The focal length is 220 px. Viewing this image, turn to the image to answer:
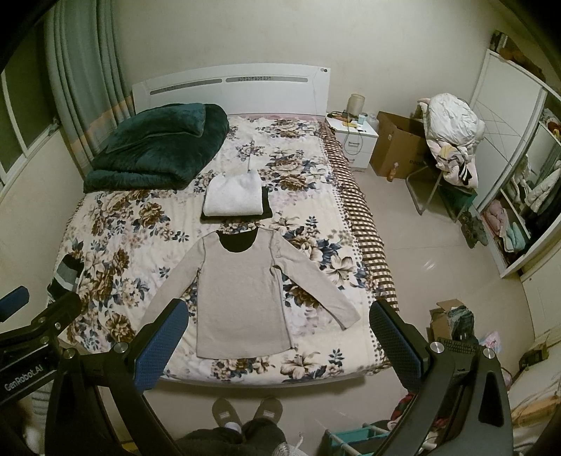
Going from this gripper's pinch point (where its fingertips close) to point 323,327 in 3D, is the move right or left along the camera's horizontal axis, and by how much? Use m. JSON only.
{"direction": "right", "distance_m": 0.153}

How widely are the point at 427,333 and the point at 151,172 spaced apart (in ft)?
6.372

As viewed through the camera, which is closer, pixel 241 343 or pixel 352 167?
pixel 241 343

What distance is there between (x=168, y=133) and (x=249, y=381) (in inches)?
51.62

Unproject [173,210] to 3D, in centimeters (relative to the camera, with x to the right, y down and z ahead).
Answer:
(-49.1, -13.4, 93.6)

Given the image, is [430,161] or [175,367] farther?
[430,161]

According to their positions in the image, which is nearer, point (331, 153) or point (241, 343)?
point (241, 343)

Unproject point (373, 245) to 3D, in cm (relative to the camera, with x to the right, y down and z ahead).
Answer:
(41.6, 2.6, 87.4)

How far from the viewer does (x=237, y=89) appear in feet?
4.750

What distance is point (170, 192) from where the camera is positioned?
1.001m

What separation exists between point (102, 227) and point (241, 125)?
1170mm

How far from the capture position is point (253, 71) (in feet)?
4.400

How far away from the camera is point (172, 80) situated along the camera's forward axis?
1.321 metres

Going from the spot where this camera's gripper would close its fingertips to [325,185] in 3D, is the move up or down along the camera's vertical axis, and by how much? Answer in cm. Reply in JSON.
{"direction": "up", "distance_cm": 30.7}

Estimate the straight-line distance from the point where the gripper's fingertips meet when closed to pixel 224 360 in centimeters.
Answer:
63.2

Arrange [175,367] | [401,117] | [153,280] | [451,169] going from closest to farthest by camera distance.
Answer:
[175,367] < [153,280] < [451,169] < [401,117]

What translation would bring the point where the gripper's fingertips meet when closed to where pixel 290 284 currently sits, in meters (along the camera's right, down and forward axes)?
(0.045, 0.125, 0.629)

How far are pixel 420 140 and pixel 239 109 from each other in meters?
1.614

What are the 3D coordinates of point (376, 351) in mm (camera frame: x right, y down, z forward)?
(343, 390, 624)

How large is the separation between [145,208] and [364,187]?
5.652 ft

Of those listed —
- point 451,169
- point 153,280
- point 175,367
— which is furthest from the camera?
point 451,169

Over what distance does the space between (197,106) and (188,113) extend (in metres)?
0.137

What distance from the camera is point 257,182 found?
0.915 m

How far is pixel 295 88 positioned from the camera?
146.0 centimetres

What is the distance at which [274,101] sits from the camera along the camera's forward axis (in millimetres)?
1545

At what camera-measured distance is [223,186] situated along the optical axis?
0.902 m

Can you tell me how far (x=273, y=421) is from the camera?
76.0 cm
